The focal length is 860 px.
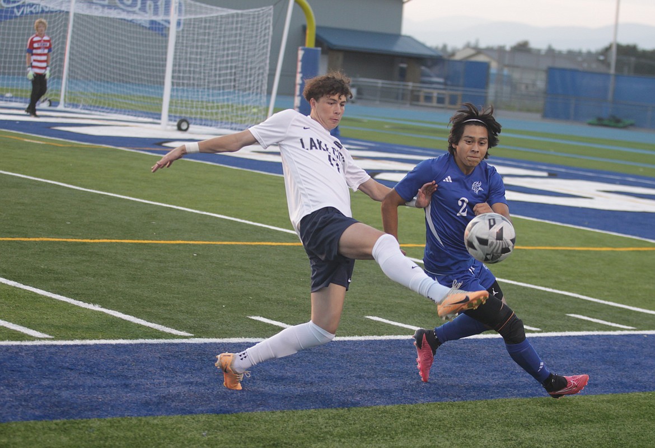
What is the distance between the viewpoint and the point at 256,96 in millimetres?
24156

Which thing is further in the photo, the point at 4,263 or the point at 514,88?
the point at 514,88

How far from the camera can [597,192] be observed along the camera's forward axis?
17.0m

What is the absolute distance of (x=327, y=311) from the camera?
4684 mm

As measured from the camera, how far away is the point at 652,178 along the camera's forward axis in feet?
69.0

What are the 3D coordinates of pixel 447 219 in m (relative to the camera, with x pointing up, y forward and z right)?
(0.03, 5.14, 0.72)

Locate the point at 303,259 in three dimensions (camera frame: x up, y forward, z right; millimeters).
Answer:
(-355, 8688, -241)

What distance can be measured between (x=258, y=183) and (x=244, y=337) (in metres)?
8.01

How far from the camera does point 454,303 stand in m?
4.14

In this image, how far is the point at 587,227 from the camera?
1256cm

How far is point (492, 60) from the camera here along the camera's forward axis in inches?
3103

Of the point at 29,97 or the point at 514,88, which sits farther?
the point at 514,88

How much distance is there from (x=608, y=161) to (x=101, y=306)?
21.6m

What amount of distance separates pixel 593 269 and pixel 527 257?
0.75 m

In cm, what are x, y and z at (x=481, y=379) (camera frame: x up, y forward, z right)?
(-100, 548, 99)

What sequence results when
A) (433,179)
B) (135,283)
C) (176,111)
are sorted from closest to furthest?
(433,179) < (135,283) < (176,111)

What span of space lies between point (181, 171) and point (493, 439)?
10.7 metres

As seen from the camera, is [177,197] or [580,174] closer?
[177,197]

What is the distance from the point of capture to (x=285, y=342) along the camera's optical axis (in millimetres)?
4766

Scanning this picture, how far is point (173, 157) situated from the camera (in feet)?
15.6

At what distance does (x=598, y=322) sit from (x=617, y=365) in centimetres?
128

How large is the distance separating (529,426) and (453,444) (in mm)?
619

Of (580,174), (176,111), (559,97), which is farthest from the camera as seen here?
(559,97)
